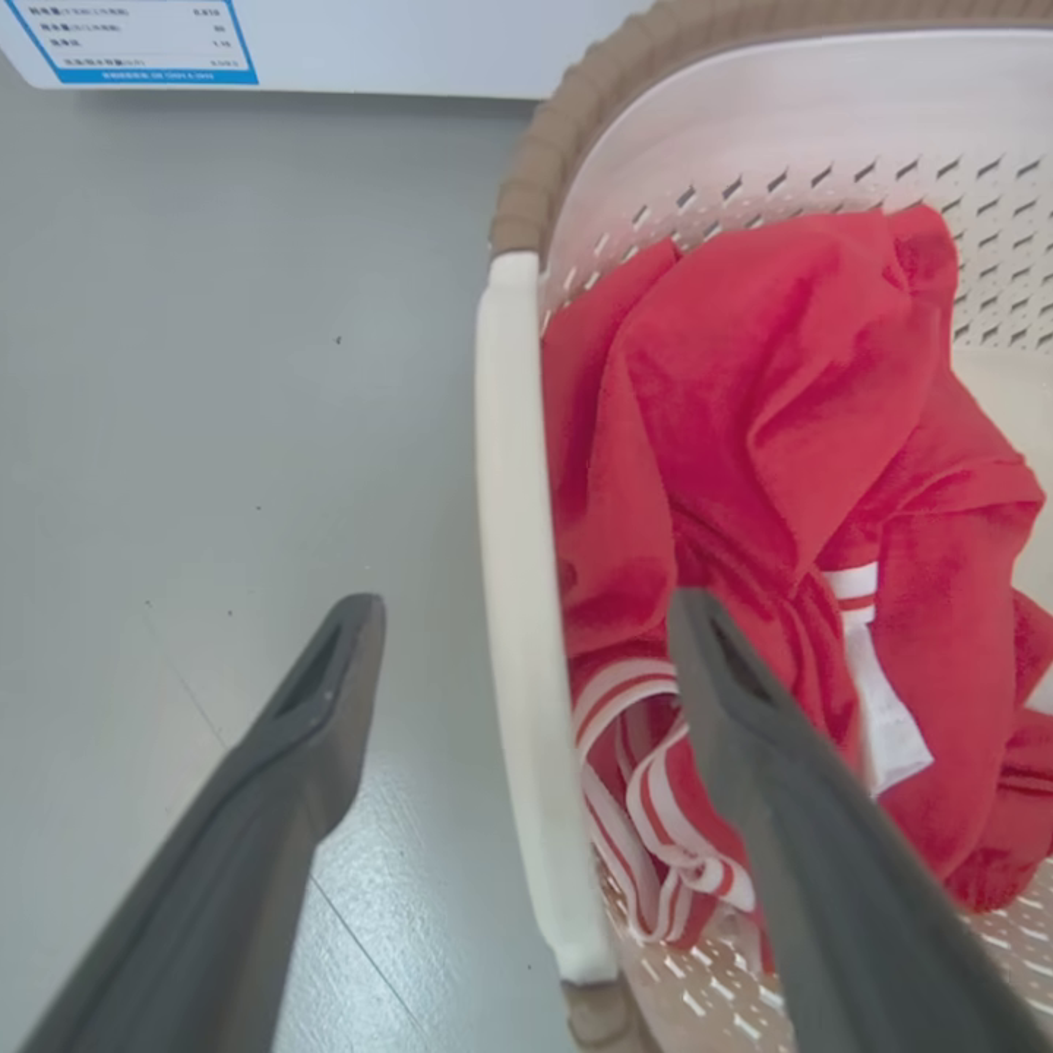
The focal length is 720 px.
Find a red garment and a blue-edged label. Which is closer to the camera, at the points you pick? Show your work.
Red garment: pixel (784, 465), depth ≈ 16.4 cm
Blue-edged label: pixel (114, 41), depth ≈ 20.8 cm
Depths: 16.4 < 20.8
Answer: red garment
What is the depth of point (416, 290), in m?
0.28
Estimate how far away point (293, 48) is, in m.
0.21
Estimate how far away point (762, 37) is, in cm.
13.8
